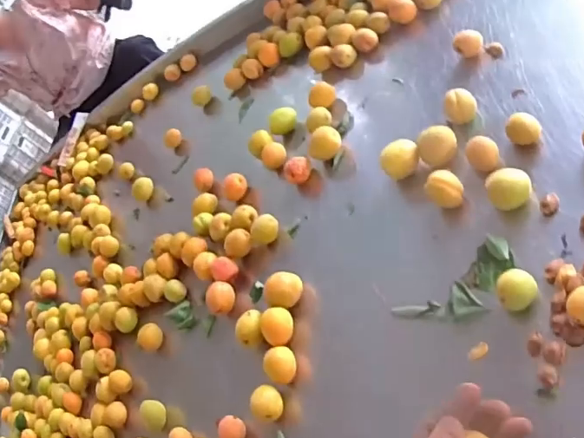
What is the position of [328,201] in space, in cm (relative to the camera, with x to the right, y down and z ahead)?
(4.7, -2.2, 69.3)

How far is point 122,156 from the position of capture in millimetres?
1137

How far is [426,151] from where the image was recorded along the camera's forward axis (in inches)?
22.99

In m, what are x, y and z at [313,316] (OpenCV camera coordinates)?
(0.024, 0.109, 0.599)

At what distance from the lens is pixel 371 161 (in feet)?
2.238

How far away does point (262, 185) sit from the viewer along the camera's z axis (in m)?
0.791

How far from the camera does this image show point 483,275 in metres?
0.490

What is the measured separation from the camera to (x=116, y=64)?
1.607 m

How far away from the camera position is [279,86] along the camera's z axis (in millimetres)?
911

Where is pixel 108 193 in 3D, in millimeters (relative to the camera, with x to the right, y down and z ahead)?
(-397, -64, 1094)

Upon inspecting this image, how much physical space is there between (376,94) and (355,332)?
1.149 ft

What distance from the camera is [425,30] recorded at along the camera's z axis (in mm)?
771

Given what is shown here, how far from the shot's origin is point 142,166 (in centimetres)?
106.0
